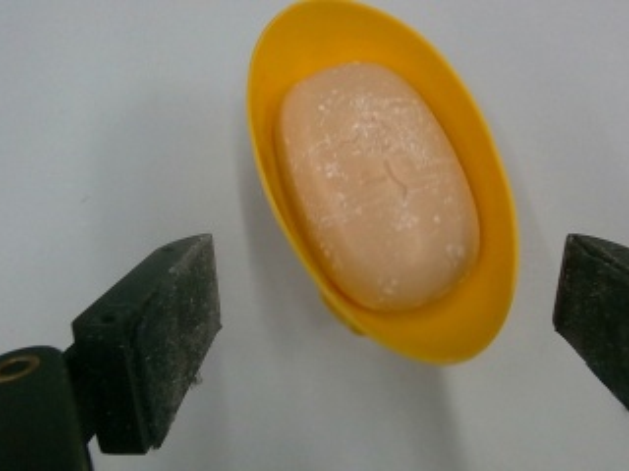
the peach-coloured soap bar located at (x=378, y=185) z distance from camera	13.0 centimeters.
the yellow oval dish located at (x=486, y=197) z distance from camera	14.0 centimeters.
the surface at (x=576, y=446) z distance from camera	15.0 centimeters.
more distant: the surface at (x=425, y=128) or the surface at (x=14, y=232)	The surface at (x=14, y=232).
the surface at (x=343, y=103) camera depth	14.1 centimeters.
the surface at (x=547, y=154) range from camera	18.6 centimeters.
